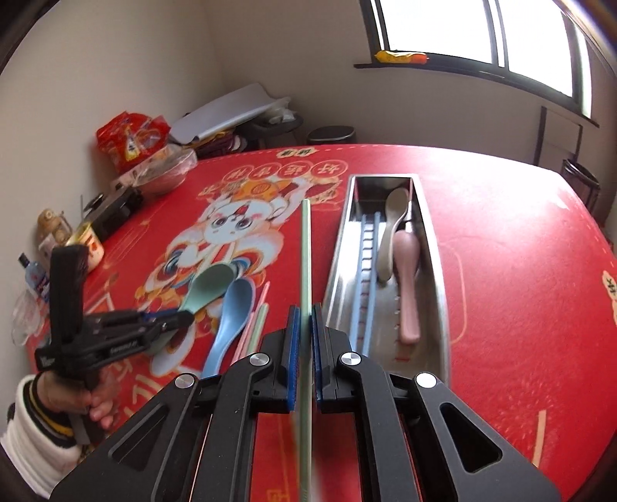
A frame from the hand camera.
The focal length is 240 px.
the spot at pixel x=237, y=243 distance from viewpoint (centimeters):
32.6
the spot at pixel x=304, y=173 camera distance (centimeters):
44.2
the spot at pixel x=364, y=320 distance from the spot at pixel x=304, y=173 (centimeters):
32.5
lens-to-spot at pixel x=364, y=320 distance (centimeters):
20.6
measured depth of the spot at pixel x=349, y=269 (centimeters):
24.9
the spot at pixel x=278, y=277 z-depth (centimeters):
26.7
